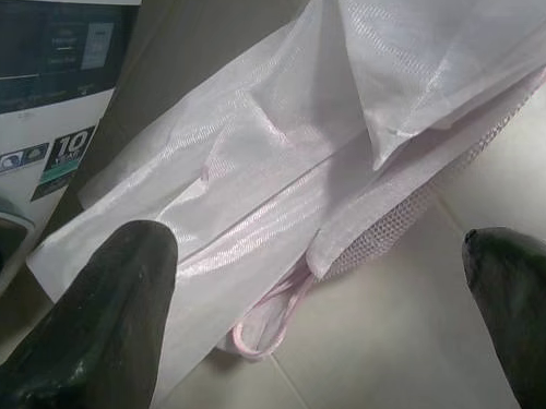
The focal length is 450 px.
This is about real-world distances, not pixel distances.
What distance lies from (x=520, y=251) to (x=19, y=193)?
0.42m

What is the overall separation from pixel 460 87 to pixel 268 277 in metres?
0.22

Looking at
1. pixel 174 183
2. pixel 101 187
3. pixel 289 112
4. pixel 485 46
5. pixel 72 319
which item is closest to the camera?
pixel 72 319

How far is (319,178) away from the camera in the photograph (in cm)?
33.1

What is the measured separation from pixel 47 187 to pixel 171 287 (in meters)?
0.39

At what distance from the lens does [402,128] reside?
24.4 centimetres

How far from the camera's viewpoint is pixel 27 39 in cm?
29.0

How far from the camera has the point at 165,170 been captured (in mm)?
393

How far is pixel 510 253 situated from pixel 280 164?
0.26 meters

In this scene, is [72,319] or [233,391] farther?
[233,391]

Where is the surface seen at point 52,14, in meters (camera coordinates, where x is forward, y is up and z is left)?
(0.293, 0.126, 0.145)

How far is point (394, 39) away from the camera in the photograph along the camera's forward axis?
24.6 centimetres

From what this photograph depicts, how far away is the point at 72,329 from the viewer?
0.06 metres

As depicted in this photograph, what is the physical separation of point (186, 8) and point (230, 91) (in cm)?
19.1

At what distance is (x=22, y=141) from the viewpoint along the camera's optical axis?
13.80 inches

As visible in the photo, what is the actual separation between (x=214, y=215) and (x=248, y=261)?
0.05m

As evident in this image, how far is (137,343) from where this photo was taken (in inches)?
2.88

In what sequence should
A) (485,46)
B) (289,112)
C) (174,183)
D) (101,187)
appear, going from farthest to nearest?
1. (101,187)
2. (174,183)
3. (289,112)
4. (485,46)

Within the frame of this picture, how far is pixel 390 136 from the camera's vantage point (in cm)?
25.2

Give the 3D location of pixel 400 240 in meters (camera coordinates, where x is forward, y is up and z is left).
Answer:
(0.396, -0.032, -0.114)

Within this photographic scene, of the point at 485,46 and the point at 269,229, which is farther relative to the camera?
the point at 269,229

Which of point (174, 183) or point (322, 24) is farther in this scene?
point (174, 183)

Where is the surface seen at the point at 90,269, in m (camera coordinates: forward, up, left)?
(0.075, -0.011, 0.031)
